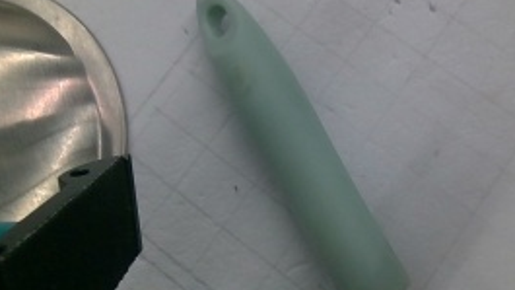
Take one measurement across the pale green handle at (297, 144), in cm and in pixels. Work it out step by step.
Real size ~ 2.0 cm
Opposite edges: (269, 160), (323, 130)
Size in pixels = sqrt((323 - 269)**2 + (160 - 130)**2) = 62 px
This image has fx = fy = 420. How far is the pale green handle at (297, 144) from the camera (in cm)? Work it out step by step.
Distance from the camera = focal length * real size / size in pixels = 420 * 2.0 / 62 = 13.5 cm
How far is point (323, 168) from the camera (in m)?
0.131
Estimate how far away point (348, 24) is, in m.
0.162
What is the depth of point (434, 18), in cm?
16.1
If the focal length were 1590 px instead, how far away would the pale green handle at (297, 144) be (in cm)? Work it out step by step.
Distance from the camera = focal length * real size / size in pixels = 1590 * 2.0 / 62 = 51.3 cm
